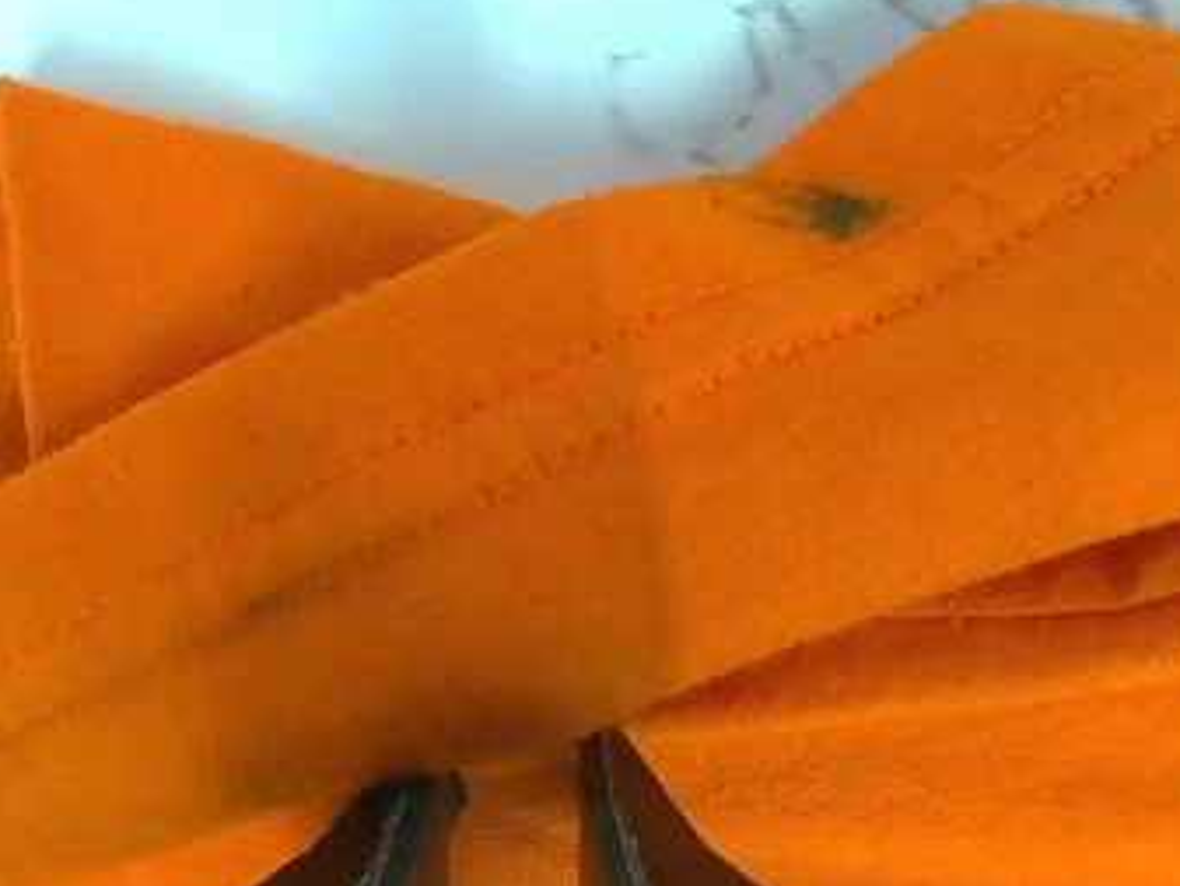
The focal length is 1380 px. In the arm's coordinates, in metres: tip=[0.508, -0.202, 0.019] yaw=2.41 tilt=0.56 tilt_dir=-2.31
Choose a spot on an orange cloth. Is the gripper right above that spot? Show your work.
Orange cloth: at (1066, 488)
Where the gripper would land: (504, 768)
Error right in the picture ≈ 0.049 m
Error up in the picture ≈ 0.036 m
Picture right, in the arm's axes = (cos(yaw), sin(yaw)) = (cos(2.41), sin(2.41)) = (-0.744, 0.668)
Picture up, in the arm's axes = (-sin(yaw), cos(yaw)) = (-0.668, -0.744)
Move = error right × picture right + error up × picture up = 0.049 × (-0.744, 0.668) + 0.036 × (-0.668, -0.744) = (-0.061, 0.006) m
Target = tip + move = (0.508, -0.202) + (-0.061, 0.006) = (0.447, -0.196) m
Distance to move = √((-0.061)² + 0.006²) = 0.061 m
Lined up (within 0.02 m)? 0.061 ≥ 0.02, so no
